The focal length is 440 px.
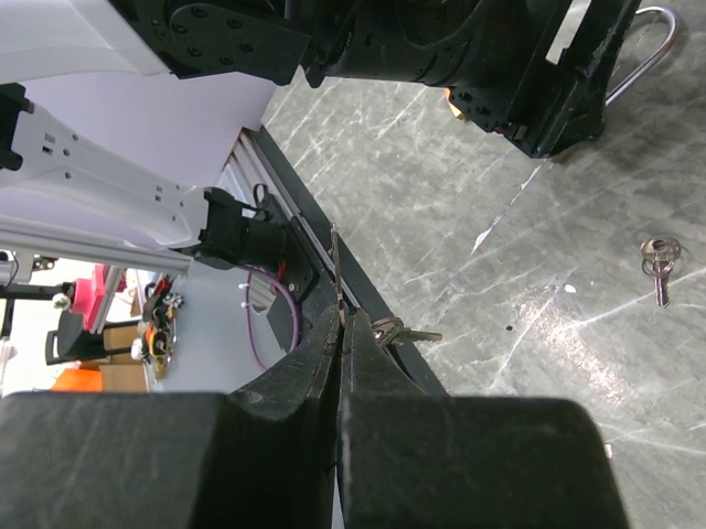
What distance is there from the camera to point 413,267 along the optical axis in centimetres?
42.3

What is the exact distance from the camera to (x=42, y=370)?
2306mm

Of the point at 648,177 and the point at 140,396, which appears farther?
the point at 648,177

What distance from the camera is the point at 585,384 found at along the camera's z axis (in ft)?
0.947

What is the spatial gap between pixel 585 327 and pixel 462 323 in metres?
0.100

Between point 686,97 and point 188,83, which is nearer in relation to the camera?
point 686,97

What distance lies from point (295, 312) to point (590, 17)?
1.372 feet

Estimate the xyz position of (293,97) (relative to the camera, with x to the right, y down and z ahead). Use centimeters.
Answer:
(-10.4, -25.4, 66.7)

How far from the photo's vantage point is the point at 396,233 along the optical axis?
44.8cm

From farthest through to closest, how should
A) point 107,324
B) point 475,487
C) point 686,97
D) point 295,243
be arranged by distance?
point 107,324, point 295,243, point 686,97, point 475,487

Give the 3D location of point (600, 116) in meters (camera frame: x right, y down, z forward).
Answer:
(0.160, -0.098, 0.288)

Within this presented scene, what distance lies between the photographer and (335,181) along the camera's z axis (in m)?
0.545

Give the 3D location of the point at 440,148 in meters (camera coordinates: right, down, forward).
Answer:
(0.078, -0.111, 0.423)

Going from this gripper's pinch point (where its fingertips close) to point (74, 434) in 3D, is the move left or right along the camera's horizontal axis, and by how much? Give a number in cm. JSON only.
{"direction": "left", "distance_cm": 1.6}

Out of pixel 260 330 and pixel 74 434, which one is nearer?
pixel 74 434

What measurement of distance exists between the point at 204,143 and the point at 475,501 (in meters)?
0.828

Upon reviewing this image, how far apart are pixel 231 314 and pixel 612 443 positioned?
21.99 inches

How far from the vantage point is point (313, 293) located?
0.536 m

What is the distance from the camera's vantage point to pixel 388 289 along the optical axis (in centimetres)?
44.2

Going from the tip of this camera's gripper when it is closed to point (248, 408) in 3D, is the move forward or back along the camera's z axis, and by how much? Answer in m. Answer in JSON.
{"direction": "back", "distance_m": 0.107}

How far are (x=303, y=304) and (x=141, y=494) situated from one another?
52.1 centimetres

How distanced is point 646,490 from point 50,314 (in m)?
3.065

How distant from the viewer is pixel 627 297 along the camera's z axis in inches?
10.97

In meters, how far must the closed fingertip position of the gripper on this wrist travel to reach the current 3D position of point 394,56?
0.132

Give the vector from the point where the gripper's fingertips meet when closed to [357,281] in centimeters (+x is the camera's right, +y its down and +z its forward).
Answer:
(0.2, 0.3, 33.3)

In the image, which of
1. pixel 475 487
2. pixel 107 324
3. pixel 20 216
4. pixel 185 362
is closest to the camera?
pixel 475 487

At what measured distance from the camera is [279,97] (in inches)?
27.71
